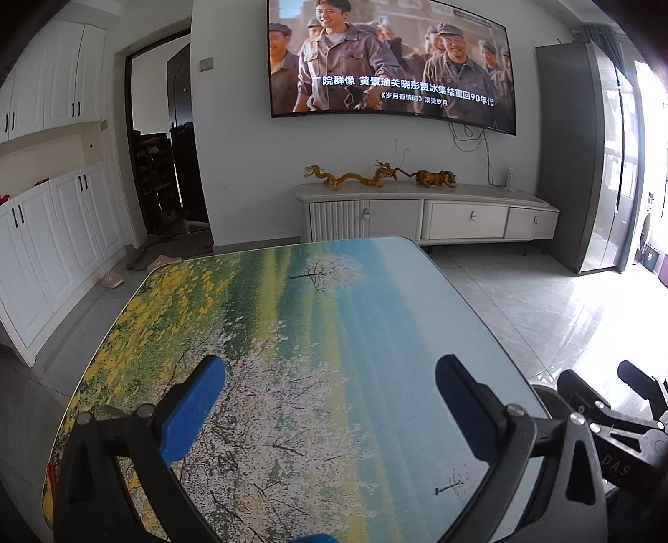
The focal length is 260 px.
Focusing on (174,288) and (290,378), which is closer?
(290,378)

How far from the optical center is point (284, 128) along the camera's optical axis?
3.922 ft

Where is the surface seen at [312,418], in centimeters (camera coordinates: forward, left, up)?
(21.1, 1.6, -12.5)

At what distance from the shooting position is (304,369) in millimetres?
261

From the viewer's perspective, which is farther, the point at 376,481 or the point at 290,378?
the point at 290,378

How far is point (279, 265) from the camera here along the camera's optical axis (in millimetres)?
459

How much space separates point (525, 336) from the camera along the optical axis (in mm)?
843

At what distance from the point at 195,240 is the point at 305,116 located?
134.9cm

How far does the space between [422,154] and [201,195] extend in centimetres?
171.0

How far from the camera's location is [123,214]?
5.489 ft

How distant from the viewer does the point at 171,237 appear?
6.685 feet

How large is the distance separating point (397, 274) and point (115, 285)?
186.7 cm

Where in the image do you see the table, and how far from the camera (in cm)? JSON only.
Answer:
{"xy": [292, 317], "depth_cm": 33.6}

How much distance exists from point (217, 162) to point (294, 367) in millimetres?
1416

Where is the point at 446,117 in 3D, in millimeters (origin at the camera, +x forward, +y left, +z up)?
(1147, -671, 940)

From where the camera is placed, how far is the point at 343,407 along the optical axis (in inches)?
8.63

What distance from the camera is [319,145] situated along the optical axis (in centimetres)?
125.8

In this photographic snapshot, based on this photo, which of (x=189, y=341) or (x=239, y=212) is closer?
(x=189, y=341)
